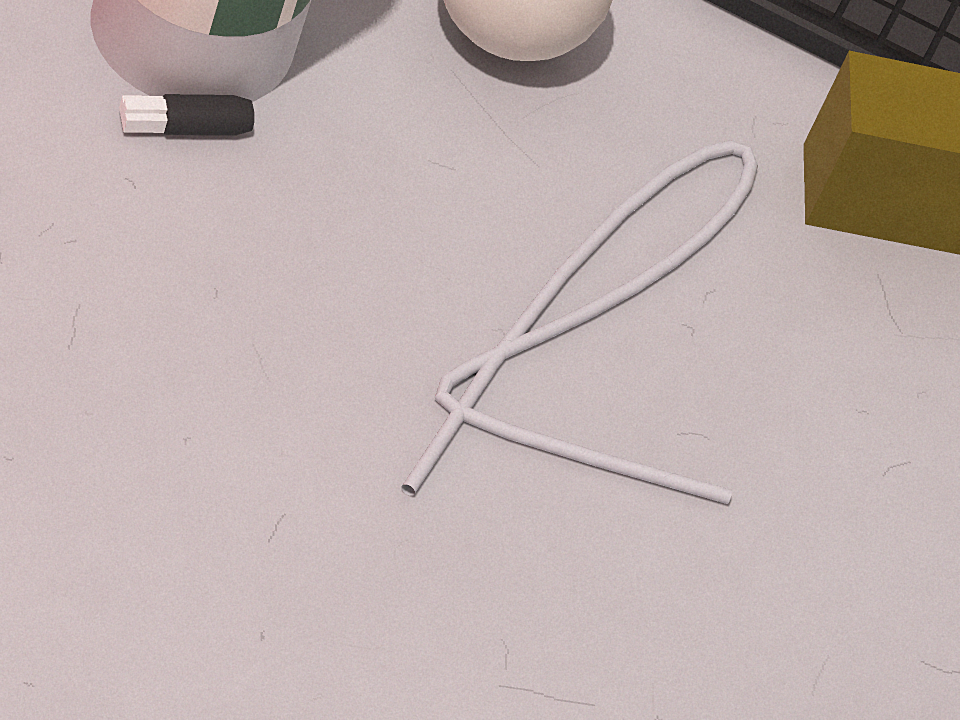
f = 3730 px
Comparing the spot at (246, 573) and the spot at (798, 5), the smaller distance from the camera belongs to the spot at (246, 573).
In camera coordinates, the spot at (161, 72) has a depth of 1.3 m.
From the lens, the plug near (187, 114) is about 1.3 m away.
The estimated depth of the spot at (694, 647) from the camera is 1.3 m.
